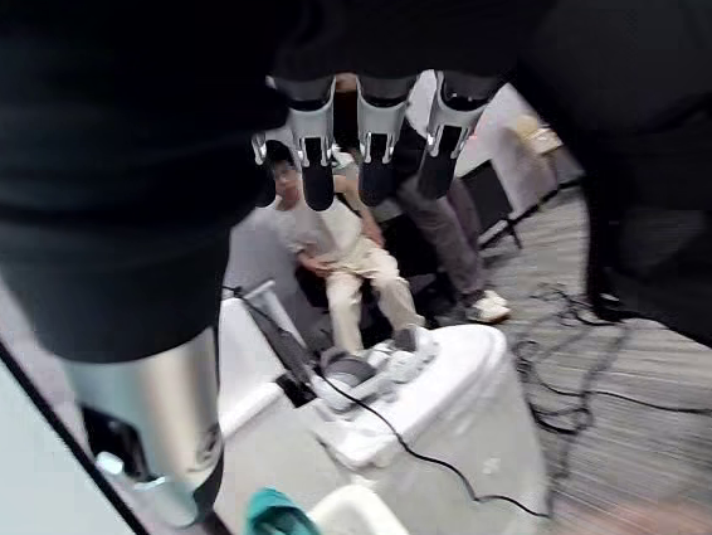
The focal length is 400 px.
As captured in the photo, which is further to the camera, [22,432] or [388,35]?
[22,432]

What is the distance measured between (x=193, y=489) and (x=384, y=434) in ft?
1.29

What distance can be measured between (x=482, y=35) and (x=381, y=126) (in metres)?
0.10

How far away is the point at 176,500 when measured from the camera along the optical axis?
152mm

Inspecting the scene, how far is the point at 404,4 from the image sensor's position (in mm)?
65

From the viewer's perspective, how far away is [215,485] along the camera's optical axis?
165 mm

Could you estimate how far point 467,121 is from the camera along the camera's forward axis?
13.0cm

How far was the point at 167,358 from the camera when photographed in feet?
0.40

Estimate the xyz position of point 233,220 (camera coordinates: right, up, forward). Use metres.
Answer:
(-0.032, 0.012, 0.104)

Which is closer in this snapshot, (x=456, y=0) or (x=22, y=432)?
(x=456, y=0)

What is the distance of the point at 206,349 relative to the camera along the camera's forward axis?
0.13m

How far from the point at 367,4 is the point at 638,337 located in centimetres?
124.0

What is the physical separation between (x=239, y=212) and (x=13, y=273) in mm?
52

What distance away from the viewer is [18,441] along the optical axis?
28.1cm

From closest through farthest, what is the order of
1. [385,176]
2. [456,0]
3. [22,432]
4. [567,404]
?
1. [456,0]
2. [385,176]
3. [22,432]
4. [567,404]

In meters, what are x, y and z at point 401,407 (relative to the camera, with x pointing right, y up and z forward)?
(0.065, -0.199, 0.558)

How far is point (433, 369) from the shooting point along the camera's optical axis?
2.020ft

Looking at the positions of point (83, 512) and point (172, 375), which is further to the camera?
point (83, 512)

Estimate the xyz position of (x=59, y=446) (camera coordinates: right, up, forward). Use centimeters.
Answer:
(-23.3, -14.1, 29.6)

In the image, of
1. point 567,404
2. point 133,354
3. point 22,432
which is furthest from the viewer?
point 567,404

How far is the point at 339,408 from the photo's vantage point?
1.962 feet

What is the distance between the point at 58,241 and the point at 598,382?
1.15 metres

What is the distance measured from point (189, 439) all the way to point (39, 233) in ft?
0.35
